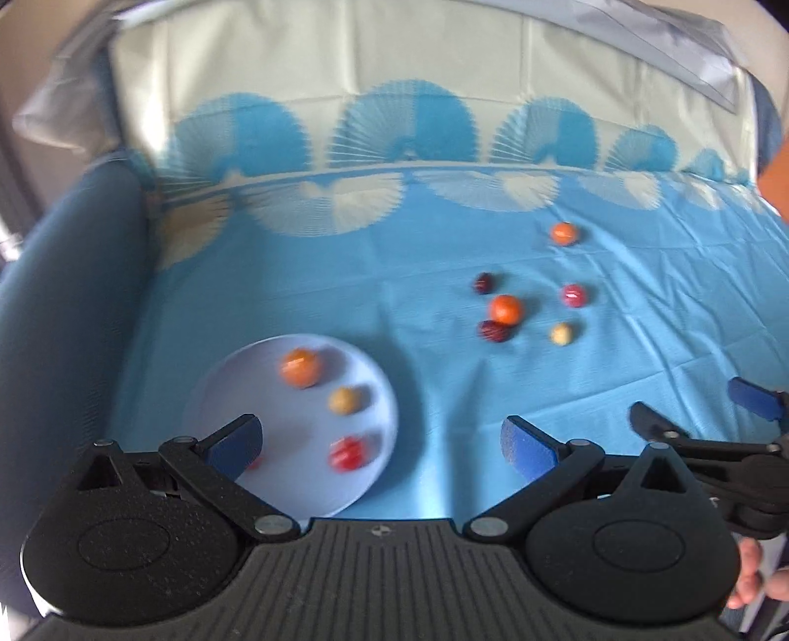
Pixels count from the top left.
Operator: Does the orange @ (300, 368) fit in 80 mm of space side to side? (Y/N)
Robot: Y
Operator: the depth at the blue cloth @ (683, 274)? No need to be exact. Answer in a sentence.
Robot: From the look of it, the blue cloth @ (683, 274) is 432 mm from the camera.
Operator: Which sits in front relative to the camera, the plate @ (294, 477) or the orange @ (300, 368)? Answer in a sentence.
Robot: The plate @ (294, 477) and the orange @ (300, 368) differ in depth, and the closer of them is the plate.
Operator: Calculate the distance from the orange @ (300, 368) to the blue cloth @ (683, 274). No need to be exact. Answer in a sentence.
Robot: The Euclidean distance from the orange @ (300, 368) to the blue cloth @ (683, 274) measures 573 mm.
